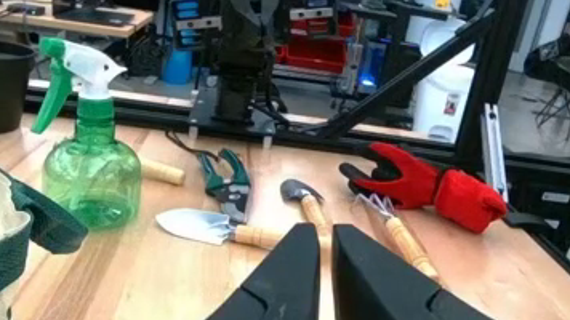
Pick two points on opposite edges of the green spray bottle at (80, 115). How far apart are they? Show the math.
True size ≈ 16.5 cm
Edge pixels: (69, 42), (99, 227)
Size in pixels = √((99 − 69)² + (227 − 42)²) = 187 px
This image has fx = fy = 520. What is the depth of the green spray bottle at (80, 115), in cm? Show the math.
Distance from the camera = focal length × true size / size in pixels = 520 × 16.5 / 187 = 45.9 cm
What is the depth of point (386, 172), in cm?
62.1
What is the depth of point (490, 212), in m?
0.566
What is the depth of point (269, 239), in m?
0.480
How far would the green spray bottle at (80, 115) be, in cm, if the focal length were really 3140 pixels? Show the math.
Distance from the camera = focal length × true size / size in pixels = 3140 × 16.5 / 187 = 277.1 cm
